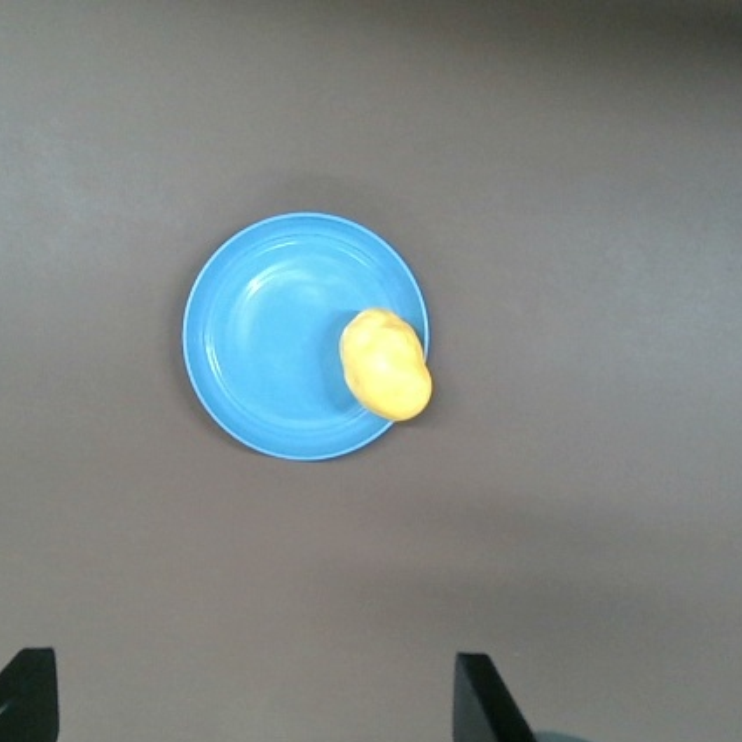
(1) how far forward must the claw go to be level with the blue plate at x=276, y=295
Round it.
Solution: 41 cm
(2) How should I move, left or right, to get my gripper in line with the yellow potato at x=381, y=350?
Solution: right
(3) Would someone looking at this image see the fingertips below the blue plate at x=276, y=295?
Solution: yes
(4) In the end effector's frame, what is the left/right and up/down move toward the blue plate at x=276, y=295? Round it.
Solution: 1 cm to the left; 12 cm up
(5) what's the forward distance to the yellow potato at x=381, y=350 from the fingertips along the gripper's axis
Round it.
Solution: 36 cm
